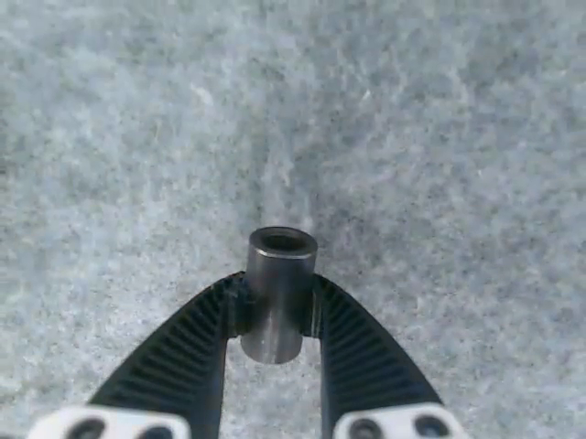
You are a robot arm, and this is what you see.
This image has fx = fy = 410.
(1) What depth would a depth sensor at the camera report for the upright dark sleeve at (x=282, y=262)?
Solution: 10.7 centimeters
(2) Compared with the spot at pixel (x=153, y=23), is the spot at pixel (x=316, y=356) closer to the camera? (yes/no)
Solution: no
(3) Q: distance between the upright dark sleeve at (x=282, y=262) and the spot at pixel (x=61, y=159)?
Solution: 8.3 centimeters
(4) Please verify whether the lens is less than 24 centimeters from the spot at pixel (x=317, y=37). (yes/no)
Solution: yes
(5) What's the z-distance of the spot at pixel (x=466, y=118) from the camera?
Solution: 12.3 centimeters
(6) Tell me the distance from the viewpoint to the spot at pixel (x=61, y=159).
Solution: 13.4 centimeters
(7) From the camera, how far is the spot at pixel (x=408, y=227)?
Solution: 13.3 centimeters
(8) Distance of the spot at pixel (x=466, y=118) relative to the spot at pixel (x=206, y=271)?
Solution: 9.6 centimeters
